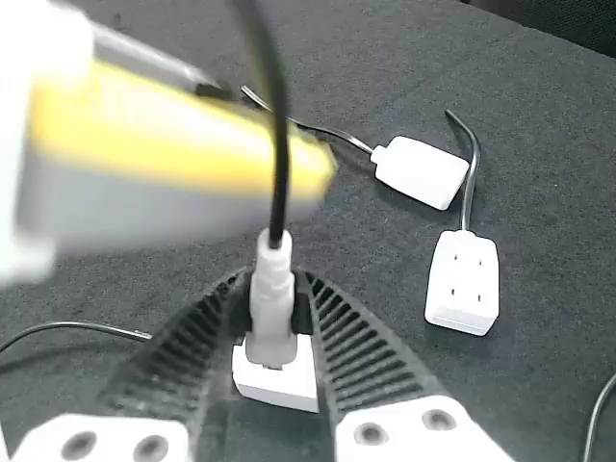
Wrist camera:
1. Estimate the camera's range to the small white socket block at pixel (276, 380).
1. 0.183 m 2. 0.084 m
1. 0.183 m
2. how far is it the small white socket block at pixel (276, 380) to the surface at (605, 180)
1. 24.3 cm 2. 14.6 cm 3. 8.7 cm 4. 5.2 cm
1. 24.3 cm
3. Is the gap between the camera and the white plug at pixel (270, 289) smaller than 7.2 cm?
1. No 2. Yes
1. No
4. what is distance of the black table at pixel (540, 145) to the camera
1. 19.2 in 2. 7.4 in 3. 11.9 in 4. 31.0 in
3. 11.9 in
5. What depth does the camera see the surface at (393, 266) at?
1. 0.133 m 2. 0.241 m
2. 0.241 m
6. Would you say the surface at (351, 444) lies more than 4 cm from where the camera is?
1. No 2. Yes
2. Yes
